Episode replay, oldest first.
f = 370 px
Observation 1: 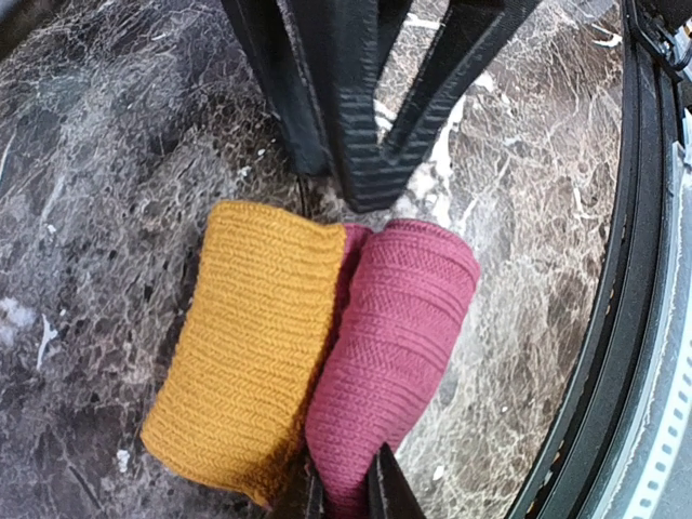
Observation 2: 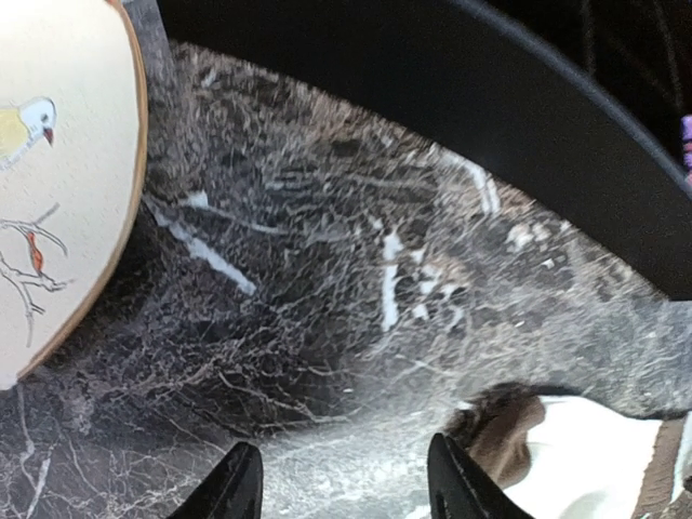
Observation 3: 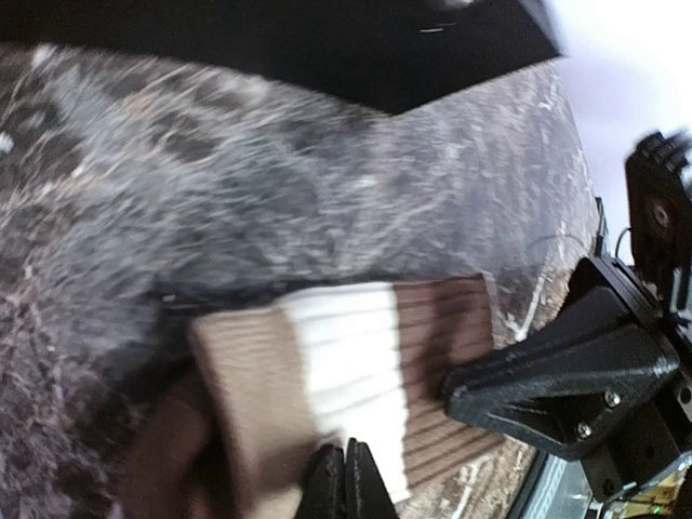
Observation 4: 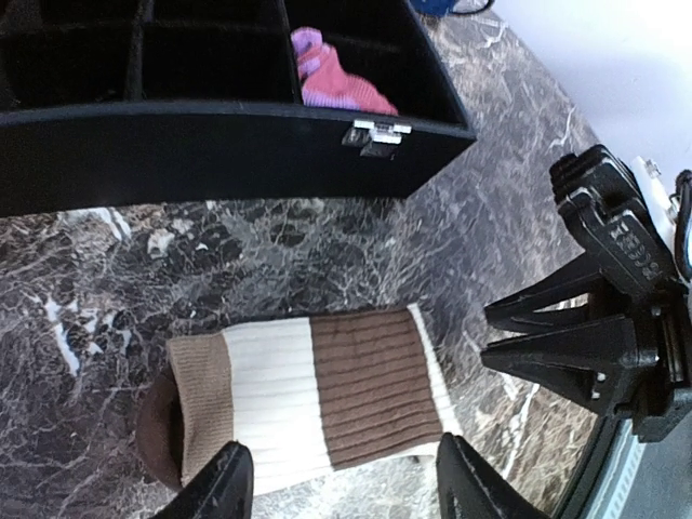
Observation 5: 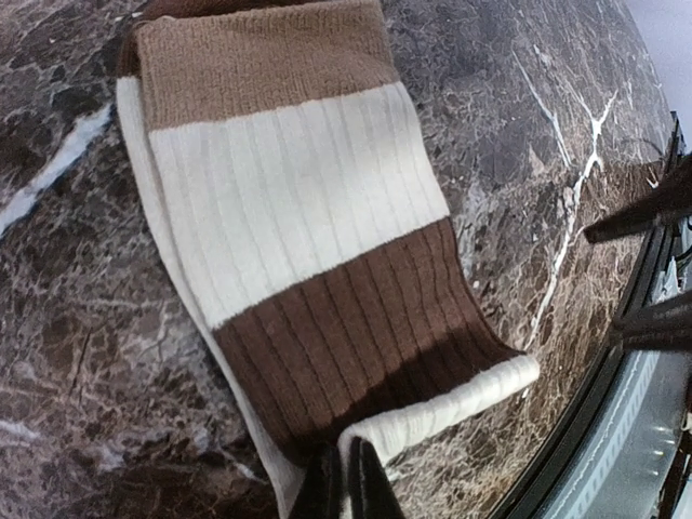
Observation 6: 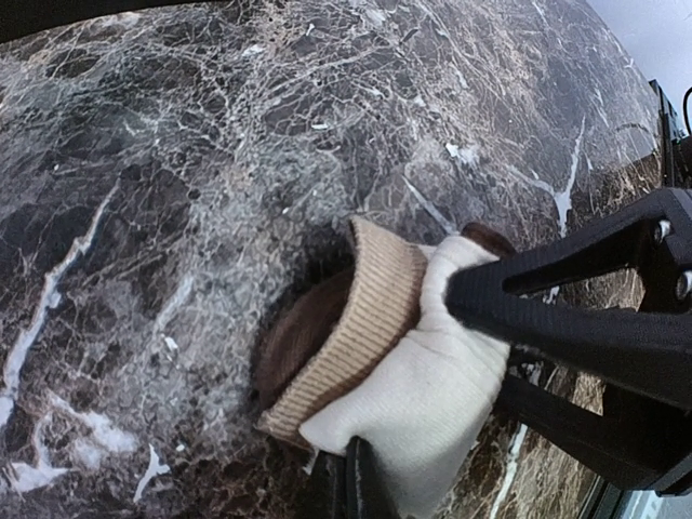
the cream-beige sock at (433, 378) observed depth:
84 millimeters
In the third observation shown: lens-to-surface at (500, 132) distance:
228 millimeters
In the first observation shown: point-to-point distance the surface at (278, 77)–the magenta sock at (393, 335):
74 millimeters
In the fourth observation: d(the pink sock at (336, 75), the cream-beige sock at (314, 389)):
166 millimeters
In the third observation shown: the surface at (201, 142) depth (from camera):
92 millimeters
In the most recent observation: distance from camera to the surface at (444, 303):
93 millimeters
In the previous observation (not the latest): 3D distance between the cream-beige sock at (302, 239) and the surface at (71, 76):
76 millimeters
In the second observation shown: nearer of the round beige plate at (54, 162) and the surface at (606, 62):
the round beige plate at (54, 162)
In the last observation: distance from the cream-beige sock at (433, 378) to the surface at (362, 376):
18 millimeters
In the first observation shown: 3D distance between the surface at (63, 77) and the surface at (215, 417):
138 millimeters
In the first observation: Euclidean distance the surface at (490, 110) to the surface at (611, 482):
187 millimeters
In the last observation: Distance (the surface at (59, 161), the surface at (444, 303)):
119 millimeters
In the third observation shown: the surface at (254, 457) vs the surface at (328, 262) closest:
the surface at (254, 457)
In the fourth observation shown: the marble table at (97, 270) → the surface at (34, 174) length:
58 millimeters
